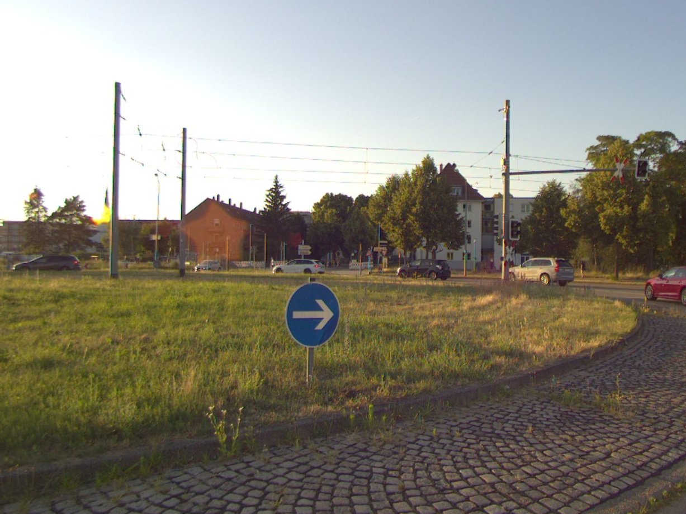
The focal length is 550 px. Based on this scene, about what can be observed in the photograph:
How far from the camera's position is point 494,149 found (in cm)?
2814

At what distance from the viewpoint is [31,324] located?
27.7 feet

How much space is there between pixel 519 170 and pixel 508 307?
14.7 metres

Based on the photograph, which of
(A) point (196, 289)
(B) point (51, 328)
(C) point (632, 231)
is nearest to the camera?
(B) point (51, 328)

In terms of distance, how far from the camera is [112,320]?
27.7 ft

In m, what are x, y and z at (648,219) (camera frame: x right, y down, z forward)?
(25.05, -2.94, 43.61)

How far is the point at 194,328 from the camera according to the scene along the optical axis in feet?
25.9

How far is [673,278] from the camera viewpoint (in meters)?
19.2

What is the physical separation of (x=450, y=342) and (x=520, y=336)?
1.40 m

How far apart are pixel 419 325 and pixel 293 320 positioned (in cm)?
413

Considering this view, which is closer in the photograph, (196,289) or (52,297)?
(52,297)

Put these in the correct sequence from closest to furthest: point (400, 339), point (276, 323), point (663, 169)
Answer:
point (276, 323), point (400, 339), point (663, 169)

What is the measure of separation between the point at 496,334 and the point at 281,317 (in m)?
4.08

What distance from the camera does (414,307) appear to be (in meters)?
12.0

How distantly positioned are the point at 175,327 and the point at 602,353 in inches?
238

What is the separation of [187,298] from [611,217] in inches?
1590

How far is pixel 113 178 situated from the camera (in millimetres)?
24976

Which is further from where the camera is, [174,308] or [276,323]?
[174,308]

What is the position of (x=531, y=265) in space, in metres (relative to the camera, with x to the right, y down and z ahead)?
(12.42, 0.55, 35.46)

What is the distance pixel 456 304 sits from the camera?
13.2 metres

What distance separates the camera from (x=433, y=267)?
42.2 metres

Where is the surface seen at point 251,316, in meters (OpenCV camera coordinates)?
(-1.44, 0.91, 8.85)
